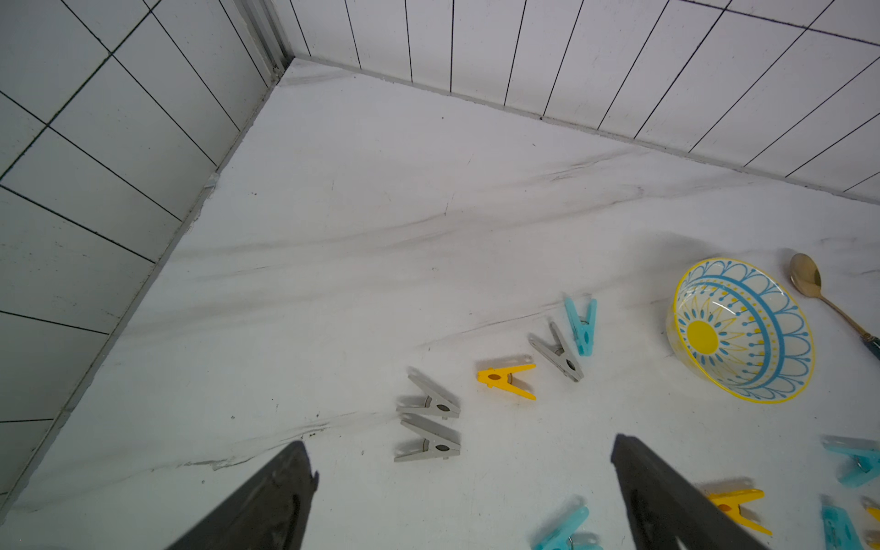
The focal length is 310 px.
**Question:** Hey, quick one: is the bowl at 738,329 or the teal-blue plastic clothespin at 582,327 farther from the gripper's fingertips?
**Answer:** The bowl.

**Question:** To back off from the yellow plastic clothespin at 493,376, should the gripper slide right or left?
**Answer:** Left.

